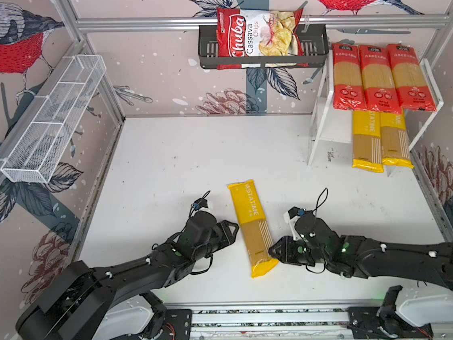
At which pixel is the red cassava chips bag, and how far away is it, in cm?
(269, 33), 88.6 cm
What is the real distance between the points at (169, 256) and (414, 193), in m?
0.846
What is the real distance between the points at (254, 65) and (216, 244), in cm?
54.5
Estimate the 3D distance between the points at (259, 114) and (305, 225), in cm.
67.8
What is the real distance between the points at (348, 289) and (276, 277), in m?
0.199
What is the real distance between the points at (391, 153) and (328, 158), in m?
0.253
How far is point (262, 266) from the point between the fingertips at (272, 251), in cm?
4.9
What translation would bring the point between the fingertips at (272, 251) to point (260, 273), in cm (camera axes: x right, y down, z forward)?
-3.6, 5.8, -1.4
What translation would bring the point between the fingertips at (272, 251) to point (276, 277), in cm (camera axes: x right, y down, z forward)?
1.0, 7.0, -0.9
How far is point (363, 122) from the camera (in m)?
0.961
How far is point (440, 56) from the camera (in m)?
1.027
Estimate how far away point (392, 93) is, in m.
0.803
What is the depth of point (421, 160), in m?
1.131
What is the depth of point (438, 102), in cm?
77.1
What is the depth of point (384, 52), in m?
0.921
